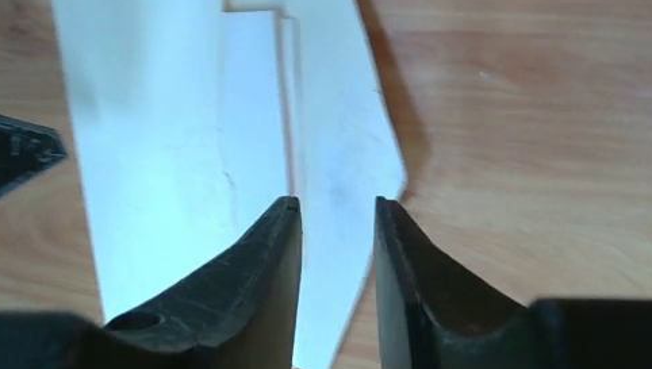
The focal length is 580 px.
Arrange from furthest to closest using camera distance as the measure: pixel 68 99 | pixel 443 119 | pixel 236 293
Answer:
1. pixel 68 99
2. pixel 443 119
3. pixel 236 293

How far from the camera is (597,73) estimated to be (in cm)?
19.6

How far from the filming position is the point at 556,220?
0.720 ft

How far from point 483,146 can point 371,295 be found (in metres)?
0.084

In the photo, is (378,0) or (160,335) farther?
(378,0)

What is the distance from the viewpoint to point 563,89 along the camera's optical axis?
7.94 inches

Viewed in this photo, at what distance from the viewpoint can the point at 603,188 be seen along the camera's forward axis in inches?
8.25

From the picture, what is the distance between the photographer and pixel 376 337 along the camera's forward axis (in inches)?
10.47

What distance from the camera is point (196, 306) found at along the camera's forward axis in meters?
0.082

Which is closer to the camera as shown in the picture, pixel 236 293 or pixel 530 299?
pixel 236 293

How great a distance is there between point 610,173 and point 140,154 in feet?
0.661

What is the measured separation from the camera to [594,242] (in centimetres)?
21.8

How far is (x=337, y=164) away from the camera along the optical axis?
0.241m

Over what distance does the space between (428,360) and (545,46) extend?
0.542ft

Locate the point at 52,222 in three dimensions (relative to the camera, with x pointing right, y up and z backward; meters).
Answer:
(-0.143, -0.019, -0.308)

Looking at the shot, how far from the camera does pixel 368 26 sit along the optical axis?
0.711 ft

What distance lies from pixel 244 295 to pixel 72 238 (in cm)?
25.1

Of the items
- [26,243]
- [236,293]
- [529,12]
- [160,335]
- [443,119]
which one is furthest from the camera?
[26,243]

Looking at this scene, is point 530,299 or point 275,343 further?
point 530,299

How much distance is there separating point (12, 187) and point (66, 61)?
0.073 metres

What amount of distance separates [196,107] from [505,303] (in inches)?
7.74

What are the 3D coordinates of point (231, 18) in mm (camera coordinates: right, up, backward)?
(-38, 68, -233)

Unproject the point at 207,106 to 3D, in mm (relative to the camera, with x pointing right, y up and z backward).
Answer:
(-51, 34, -252)
